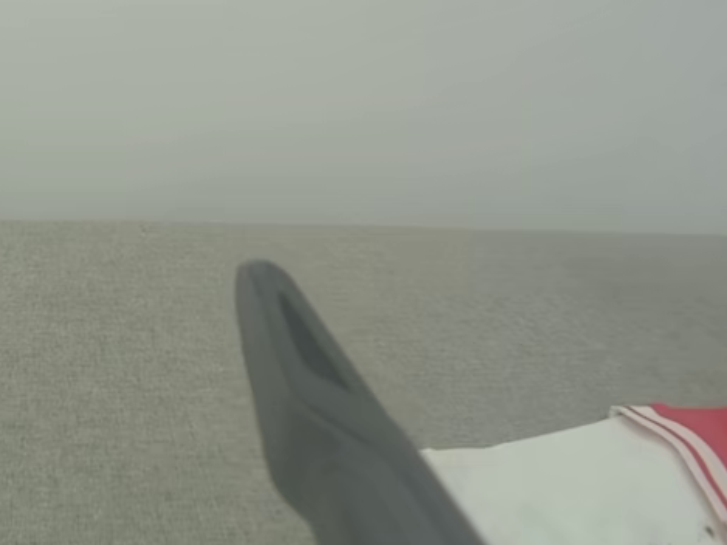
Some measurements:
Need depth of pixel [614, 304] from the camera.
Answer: I'd say 47.1 centimetres.
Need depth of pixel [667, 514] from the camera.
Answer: I'd say 33.0 centimetres.
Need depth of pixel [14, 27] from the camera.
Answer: I'd say 49.2 centimetres.
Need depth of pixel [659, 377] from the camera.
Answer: I'd say 41.2 centimetres.
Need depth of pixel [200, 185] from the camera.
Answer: I'd say 61.5 centimetres.
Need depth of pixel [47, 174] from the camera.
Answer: I'd say 55.9 centimetres.
